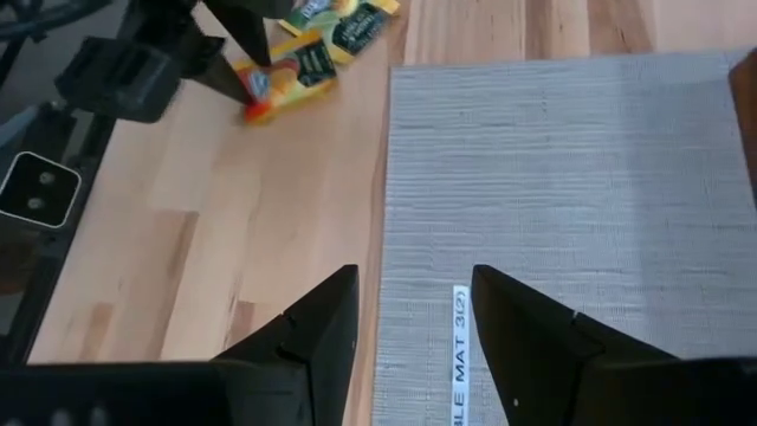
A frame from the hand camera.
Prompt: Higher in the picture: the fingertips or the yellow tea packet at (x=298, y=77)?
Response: the yellow tea packet at (x=298, y=77)

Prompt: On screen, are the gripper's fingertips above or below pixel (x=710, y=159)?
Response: below

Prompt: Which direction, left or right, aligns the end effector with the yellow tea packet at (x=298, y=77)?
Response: left

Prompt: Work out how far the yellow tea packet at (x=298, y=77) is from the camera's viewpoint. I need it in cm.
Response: roughly 29cm

